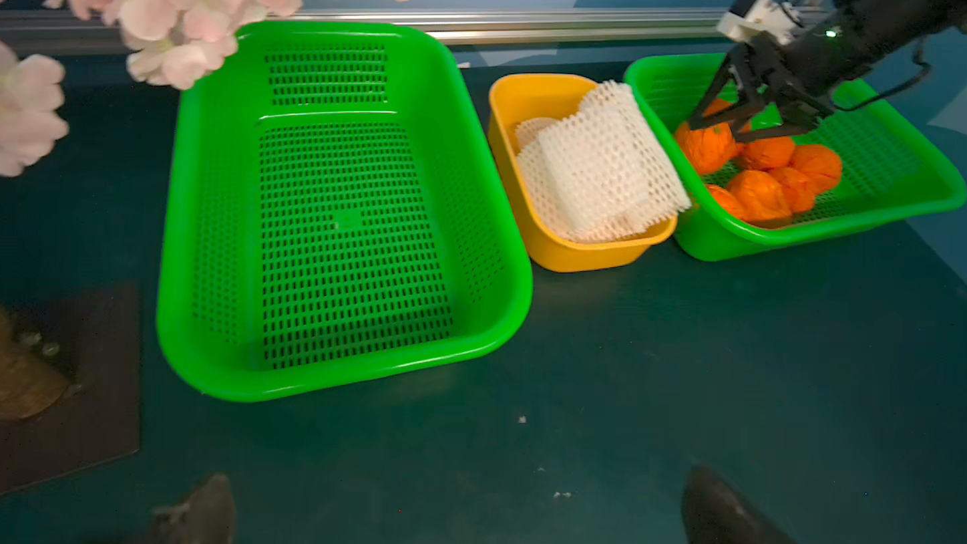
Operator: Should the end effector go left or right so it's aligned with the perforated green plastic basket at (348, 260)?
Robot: left
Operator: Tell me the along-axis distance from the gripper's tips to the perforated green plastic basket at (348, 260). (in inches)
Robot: 11.9
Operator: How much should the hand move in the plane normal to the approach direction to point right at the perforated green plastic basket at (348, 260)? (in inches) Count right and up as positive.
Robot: [-4.2, -5.8]
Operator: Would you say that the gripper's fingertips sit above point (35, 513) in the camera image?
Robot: yes
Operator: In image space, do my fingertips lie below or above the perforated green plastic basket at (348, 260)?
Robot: below
